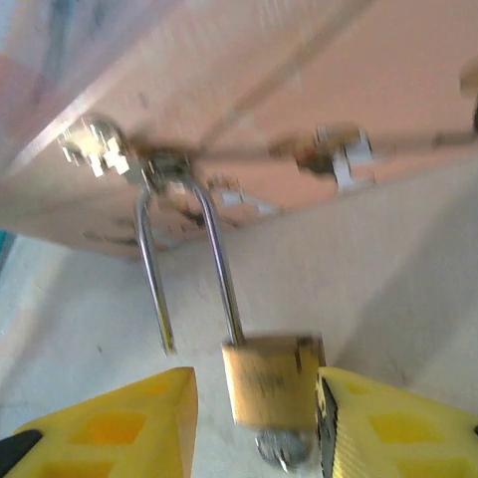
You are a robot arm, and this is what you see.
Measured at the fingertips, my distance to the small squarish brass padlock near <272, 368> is 1.9 cm.
